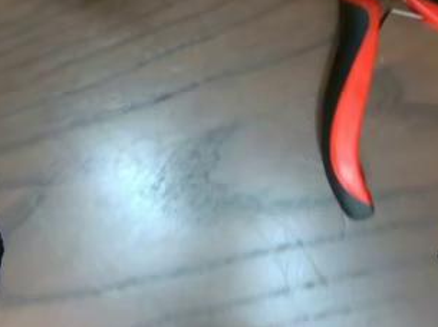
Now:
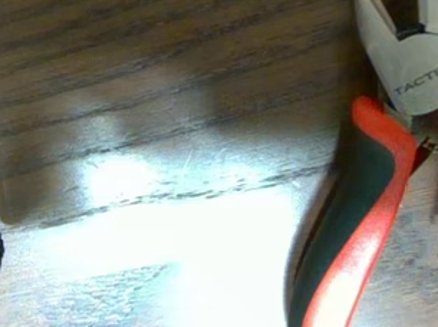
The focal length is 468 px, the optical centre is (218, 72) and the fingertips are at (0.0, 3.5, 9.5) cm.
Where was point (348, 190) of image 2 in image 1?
[345, 44]
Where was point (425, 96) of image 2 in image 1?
out of view
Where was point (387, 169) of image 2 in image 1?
[365, 20]
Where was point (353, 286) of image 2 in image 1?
[357, 103]
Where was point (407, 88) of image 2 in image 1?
out of view
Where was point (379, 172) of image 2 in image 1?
[361, 23]
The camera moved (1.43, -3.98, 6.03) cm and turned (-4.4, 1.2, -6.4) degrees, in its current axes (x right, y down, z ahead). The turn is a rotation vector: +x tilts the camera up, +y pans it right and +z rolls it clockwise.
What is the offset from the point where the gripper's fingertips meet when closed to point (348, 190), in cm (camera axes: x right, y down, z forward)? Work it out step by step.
In image 1: (345, 44)
Lens distortion: small
Corrected for the turn = (345, 44) rotated by (4.4, -1.2, 6.4) degrees = (340, 22)
Disparity in y = 22 - 190 = -168 px
Pixels from centre = 22 - 72 = -50 px
Depth = (focal length * move down - pixels from centre * move ahead) / disparity = (468 * (-3.98) - (-50) * 6.03) / (-168) = (-1862.64 - (-301.5)) / (-168) = -1561.14 / (-168) = 9.3 cm
Right of the camera = (x - centre x) * depth / focal length = (348 - 218) * 9.3 / 468 = 2.6 cm
Down from the camera = (y - centre y) * depth / focal length = (190 - 72) * 9.3 / 468 = 2.3 cm
Offset = (right, down, depth) - fingertips = (2.6, 2.3, 9.3) - (0.0, 3.5, 9.5) = (2.6, -1.2, -0.2) cm
Would the fingertips close on that exact spot? maybe
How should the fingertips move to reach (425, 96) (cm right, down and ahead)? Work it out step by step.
In image 1: out of view, so can't triangulate
Depth: about 8.2 cm
Right of the camera = (x - centre x) * depth / focal length = (425 - 218) * 8.2 / 468 = 3.6 cm
Down from the camera = (y - centre y) * depth / focal length = (96 - 72) * 8.2 / 468 = 0.4 cm
Offset = (right, down, depth) - fingertips = (3.6, 0.4, 8.2) - (0.0, 3.5, 9.5) = (3.6, -3.1, -1.3) cm
Would the fingertips close on that exact spot? no
